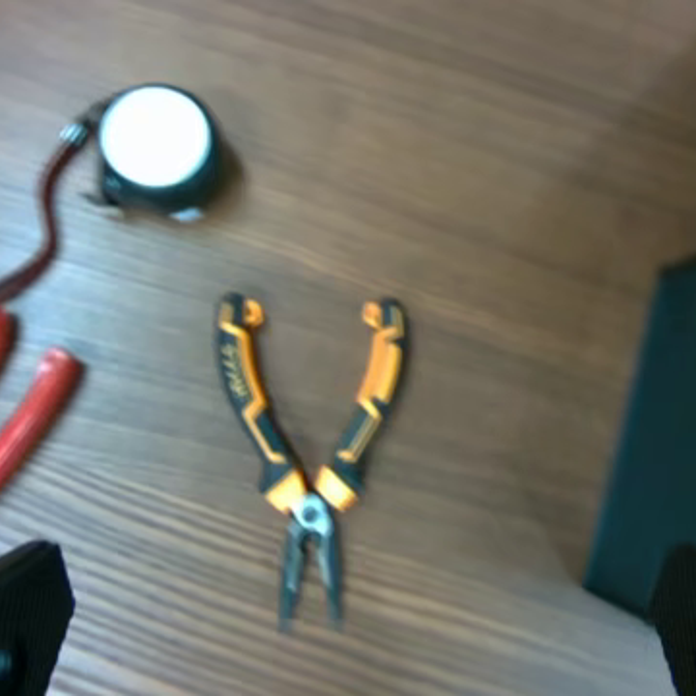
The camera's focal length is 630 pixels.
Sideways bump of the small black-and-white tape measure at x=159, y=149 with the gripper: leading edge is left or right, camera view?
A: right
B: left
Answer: B
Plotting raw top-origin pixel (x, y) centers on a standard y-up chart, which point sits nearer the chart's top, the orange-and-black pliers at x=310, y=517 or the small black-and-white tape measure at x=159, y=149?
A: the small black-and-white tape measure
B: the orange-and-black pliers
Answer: B
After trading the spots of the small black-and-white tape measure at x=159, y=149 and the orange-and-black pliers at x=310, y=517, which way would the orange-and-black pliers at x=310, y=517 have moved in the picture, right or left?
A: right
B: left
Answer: B
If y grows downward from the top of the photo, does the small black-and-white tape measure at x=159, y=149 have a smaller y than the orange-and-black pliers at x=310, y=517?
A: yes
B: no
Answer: A
